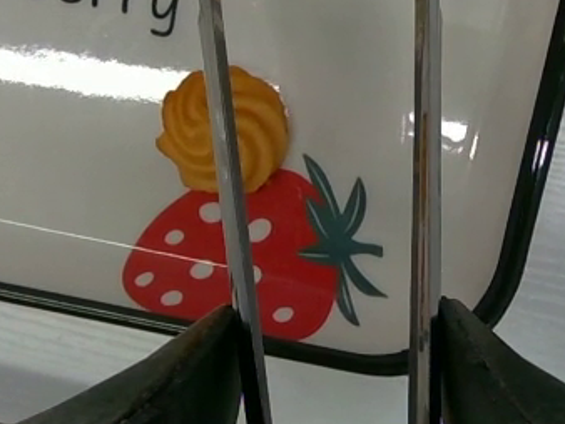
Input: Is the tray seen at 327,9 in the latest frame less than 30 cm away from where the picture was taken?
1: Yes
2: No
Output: 1
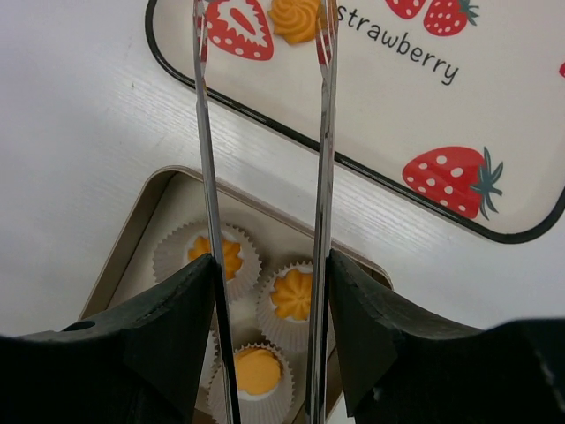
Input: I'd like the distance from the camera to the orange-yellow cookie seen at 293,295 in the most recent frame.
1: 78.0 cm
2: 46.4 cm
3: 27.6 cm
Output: 3
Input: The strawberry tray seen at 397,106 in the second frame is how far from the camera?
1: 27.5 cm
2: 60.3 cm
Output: 1
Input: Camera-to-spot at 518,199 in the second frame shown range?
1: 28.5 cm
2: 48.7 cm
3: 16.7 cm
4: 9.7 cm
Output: 1
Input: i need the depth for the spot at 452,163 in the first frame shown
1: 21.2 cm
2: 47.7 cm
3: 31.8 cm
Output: 1
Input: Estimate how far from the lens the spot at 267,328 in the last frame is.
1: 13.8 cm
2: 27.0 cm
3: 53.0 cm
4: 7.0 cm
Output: 2
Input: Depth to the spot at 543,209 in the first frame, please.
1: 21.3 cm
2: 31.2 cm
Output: 1
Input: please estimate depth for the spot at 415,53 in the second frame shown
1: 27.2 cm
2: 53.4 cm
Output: 1
